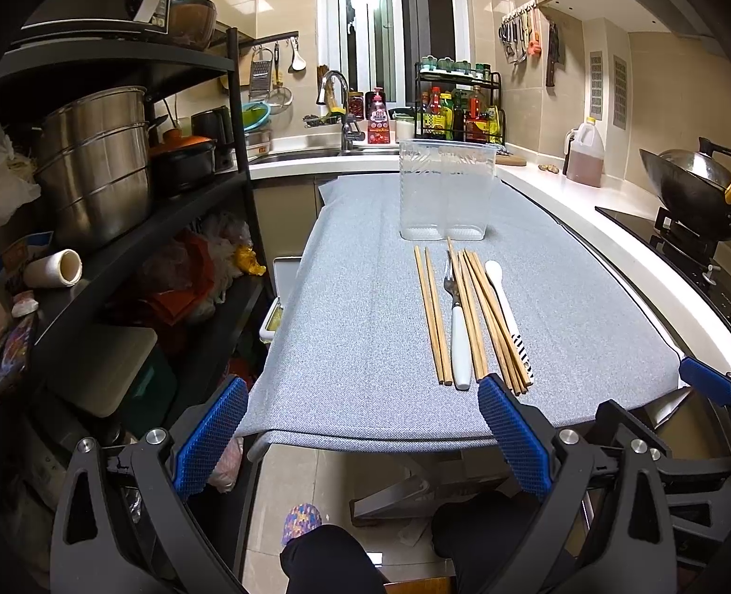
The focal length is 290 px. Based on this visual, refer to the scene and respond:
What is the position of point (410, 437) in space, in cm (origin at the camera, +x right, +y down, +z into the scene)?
(3.1, 9.7, 18.2)

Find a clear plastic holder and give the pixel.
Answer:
(446, 189)

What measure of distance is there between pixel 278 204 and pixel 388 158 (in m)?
0.39

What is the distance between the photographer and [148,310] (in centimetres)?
53.3

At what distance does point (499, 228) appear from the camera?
0.48m

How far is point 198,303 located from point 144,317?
0.531 feet

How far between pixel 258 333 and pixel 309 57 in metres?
1.29

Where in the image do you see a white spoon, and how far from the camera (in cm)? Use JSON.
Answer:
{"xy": [506, 312], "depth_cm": 28.7}

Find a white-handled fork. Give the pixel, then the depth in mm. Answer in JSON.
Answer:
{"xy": [459, 331], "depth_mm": 260}

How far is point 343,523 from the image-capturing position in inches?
27.28

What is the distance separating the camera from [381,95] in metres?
1.12

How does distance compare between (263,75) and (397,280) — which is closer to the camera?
(397,280)

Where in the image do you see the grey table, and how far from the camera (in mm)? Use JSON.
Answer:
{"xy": [353, 325], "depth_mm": 284}

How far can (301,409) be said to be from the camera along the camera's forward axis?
0.20m

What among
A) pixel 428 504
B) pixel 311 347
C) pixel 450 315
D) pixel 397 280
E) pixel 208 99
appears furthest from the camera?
pixel 208 99

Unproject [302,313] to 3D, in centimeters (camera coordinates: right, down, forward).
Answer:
(-6.7, 1.7, 30.0)

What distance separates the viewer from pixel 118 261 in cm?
32.4

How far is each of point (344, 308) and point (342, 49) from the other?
4.929 ft

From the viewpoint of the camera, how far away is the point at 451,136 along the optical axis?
1.13 meters

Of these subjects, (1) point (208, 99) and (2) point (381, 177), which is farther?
(1) point (208, 99)

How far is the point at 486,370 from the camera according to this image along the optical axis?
22.6 cm
